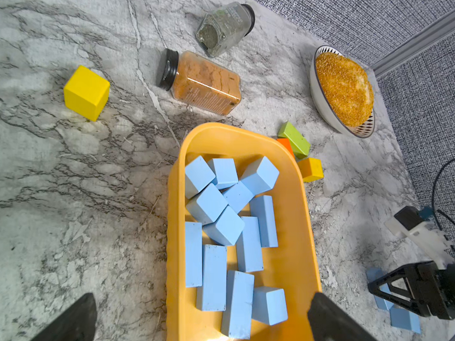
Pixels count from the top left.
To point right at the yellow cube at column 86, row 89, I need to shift 4.1 inches to the left and 2.7 inches up.
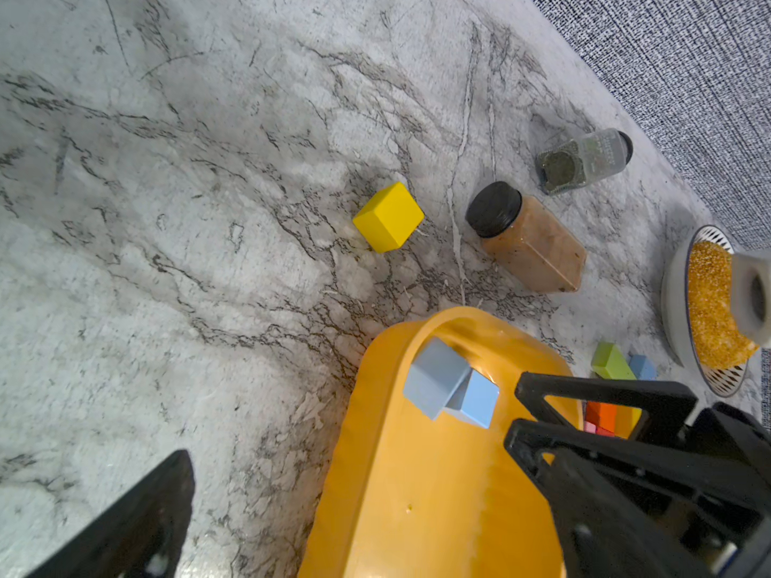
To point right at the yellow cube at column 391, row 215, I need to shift 0.7 inches to the right and 0.5 inches up.
